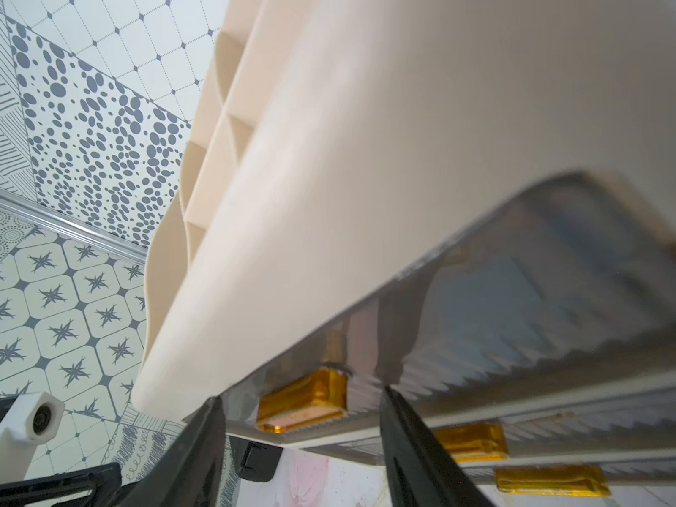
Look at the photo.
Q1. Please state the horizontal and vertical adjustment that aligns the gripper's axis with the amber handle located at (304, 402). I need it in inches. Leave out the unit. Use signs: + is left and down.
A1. 0.0, -0.4

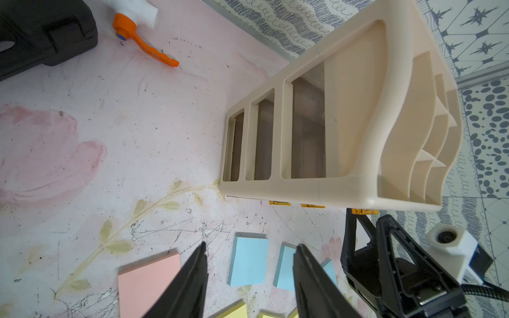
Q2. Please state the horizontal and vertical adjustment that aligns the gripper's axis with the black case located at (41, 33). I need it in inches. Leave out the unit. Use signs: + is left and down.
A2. 8.4, -4.3

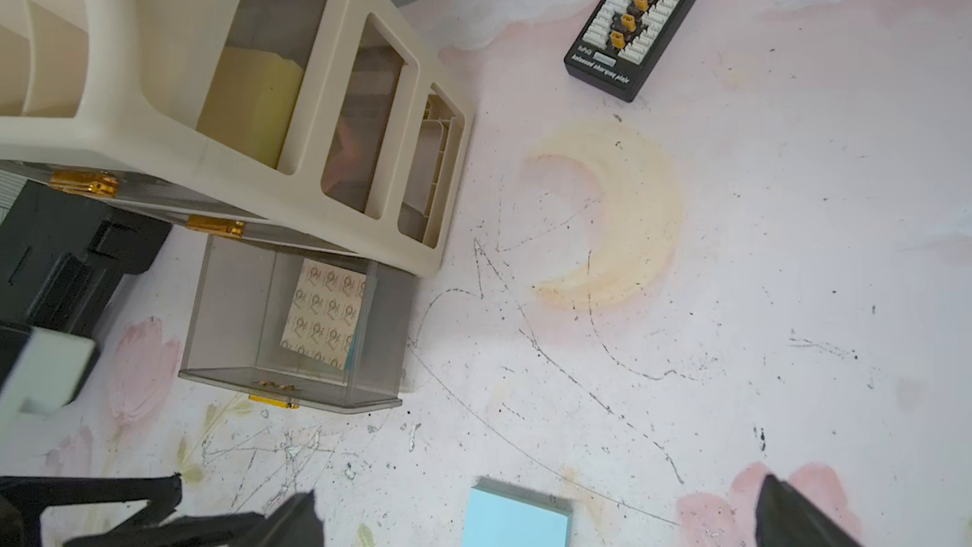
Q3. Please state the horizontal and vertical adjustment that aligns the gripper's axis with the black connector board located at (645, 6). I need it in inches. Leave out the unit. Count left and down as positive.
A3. -3.4, -3.5

